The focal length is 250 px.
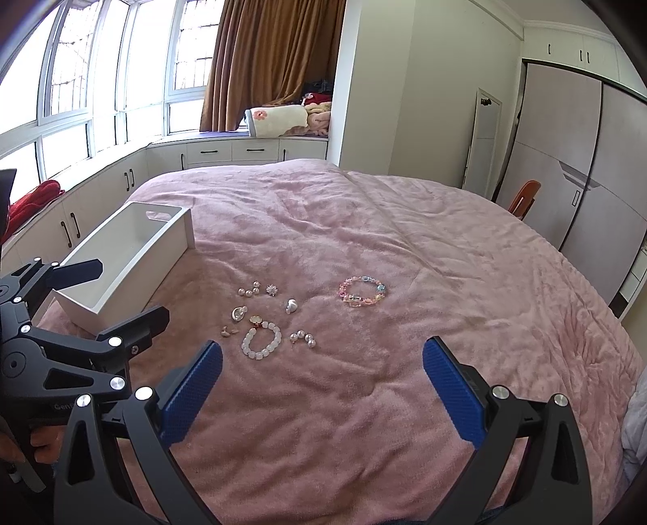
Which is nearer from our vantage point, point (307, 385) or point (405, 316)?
point (307, 385)

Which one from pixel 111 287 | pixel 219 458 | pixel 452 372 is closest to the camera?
pixel 452 372

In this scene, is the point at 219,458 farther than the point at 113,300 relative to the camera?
No

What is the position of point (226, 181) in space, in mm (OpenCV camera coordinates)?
(-339, -302, 782)

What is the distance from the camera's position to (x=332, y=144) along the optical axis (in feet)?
5.400

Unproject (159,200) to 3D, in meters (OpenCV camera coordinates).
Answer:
(-0.530, -0.222, 0.653)

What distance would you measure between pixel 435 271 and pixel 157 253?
1.763 feet

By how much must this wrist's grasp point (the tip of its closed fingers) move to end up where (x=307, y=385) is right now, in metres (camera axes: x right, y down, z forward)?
(-0.022, 0.114, 0.168)

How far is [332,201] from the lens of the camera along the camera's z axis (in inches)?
25.33

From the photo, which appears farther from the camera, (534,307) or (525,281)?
(525,281)

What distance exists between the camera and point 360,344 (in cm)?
34.5

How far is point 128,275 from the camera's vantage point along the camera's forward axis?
286 millimetres

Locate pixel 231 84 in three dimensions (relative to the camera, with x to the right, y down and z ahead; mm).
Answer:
(-775, -1557, 1567)

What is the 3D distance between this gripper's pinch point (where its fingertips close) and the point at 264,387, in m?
0.209

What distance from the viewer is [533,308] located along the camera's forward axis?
18.31 inches

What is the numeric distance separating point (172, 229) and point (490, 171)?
2573mm

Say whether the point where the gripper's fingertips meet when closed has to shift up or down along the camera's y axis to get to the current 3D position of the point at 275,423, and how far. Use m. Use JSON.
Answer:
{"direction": "down", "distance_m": 0.148}

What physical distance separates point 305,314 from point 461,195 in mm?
1115

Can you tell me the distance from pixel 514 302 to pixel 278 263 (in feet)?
1.837

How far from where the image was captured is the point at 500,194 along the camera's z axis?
2.016m

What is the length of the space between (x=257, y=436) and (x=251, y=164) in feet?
6.024

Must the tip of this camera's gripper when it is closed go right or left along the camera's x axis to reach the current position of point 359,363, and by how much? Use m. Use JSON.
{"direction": "right", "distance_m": 0.048}

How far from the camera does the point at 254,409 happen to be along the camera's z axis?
260mm

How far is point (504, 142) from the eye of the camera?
1.739m

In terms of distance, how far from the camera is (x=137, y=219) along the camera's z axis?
454 millimetres

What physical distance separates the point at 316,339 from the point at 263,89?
7.487ft

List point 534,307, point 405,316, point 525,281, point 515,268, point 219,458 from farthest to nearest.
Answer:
point 515,268, point 525,281, point 534,307, point 405,316, point 219,458
